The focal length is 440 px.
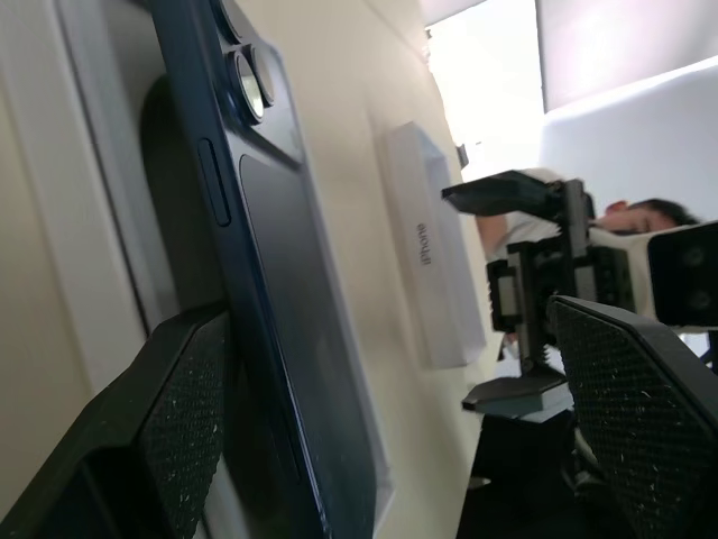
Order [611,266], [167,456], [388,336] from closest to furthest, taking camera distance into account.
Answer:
[167,456] < [611,266] < [388,336]

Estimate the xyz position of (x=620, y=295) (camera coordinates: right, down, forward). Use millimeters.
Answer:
(113, 11, 191)

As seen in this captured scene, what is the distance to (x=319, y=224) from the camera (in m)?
0.199

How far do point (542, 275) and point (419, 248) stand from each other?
155 mm

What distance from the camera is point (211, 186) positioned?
8.9 centimetres

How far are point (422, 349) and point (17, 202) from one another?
285 mm

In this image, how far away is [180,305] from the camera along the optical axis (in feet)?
0.334

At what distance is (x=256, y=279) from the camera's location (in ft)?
0.294

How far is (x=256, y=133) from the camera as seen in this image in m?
0.107

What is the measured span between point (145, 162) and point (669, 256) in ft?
0.643

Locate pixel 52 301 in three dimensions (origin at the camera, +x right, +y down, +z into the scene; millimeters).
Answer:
(-60, 6, 86)

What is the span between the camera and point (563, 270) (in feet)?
0.651

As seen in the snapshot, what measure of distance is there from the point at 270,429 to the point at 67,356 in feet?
0.140

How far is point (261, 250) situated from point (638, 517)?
82 mm

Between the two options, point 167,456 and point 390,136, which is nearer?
point 167,456

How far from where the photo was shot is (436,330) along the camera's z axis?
1.148ft

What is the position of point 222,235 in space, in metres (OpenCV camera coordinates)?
(-0.028, -0.007, 0.089)

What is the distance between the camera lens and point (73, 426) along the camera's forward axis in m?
0.058

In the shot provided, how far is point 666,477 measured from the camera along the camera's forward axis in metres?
0.063

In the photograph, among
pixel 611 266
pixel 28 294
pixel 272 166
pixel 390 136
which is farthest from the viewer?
pixel 390 136

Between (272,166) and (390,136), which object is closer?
(272,166)

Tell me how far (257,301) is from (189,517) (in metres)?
0.039

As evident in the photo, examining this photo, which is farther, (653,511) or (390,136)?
(390,136)
